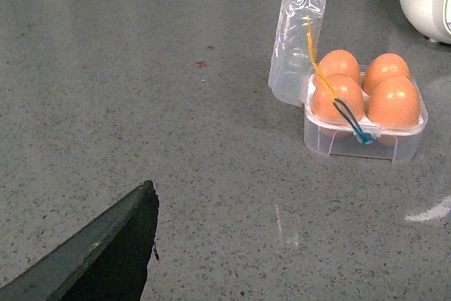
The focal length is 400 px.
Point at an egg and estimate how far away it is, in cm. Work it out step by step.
Pixel: (388, 65)
Opposite edges: (364, 79), (405, 62)
Span in the image = √((405 - 364)² + (79 - 62)²) = 44 px
Actual span ≈ 3.8 cm
Depth = focal length · actual span / span in the image = 400 · 3.8 / 44 = 34.5 cm
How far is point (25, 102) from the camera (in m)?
0.377
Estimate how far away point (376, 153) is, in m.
0.324
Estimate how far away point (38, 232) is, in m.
0.252
